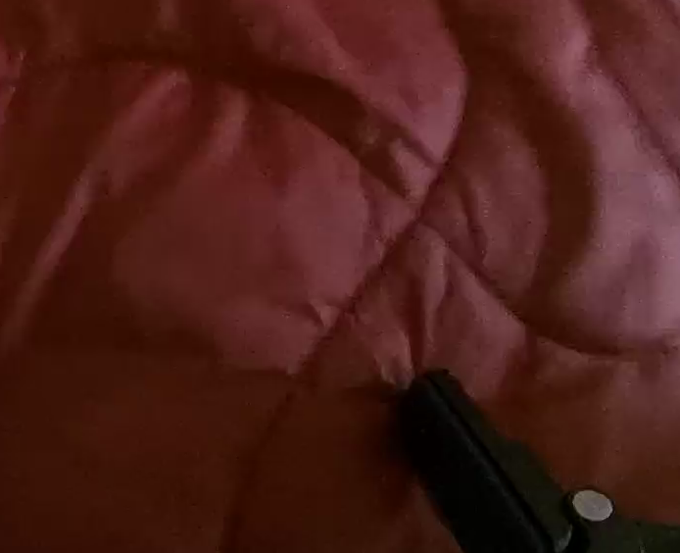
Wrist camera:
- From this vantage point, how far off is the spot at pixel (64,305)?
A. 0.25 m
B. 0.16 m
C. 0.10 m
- C
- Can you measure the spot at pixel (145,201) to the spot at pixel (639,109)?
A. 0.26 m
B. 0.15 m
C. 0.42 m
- B
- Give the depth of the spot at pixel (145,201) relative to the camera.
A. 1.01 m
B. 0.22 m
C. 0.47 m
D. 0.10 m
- D
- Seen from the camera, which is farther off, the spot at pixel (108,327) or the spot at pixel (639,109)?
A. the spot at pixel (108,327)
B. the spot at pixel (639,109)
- B
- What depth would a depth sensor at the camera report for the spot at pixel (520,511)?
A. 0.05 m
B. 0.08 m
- B
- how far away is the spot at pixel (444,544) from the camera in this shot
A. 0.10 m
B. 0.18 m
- A
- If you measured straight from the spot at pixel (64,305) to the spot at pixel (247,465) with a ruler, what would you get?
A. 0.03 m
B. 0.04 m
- B
